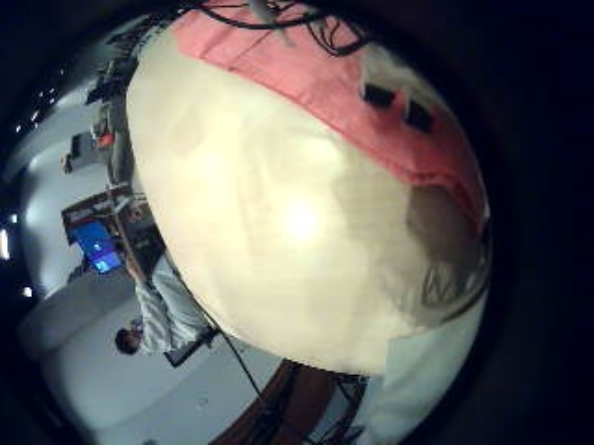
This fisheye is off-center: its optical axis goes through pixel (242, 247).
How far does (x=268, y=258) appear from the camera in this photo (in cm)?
12.4

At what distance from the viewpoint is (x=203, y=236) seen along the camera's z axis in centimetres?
17.7

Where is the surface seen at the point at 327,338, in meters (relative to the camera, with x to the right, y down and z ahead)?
(0.090, 0.098, 0.116)

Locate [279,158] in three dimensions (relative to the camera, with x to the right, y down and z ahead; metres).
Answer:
(0.024, -0.058, 0.080)

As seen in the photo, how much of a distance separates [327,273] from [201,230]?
14.7 centimetres

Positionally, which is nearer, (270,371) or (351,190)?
(351,190)

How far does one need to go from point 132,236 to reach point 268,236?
3.482 feet

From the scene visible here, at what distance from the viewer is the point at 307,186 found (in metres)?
0.078

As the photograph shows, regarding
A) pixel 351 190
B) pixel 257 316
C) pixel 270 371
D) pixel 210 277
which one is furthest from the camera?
pixel 270 371

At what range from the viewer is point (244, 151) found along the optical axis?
0.303ft

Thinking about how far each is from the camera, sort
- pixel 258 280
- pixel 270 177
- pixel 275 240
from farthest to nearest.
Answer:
pixel 258 280 > pixel 275 240 > pixel 270 177

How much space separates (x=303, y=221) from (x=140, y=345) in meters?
1.341

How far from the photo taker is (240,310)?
0.202m

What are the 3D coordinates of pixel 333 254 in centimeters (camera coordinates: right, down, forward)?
(6.2, 0.6, 8.5)

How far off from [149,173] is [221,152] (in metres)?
0.203

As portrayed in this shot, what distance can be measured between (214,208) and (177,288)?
3.000 ft

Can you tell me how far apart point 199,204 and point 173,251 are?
17.1cm

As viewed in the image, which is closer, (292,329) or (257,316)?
(292,329)

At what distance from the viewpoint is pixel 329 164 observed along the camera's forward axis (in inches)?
2.50

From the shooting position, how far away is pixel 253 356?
4.492ft

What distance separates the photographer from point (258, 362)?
4.161 ft

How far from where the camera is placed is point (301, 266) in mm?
105

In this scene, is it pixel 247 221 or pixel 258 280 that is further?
pixel 258 280
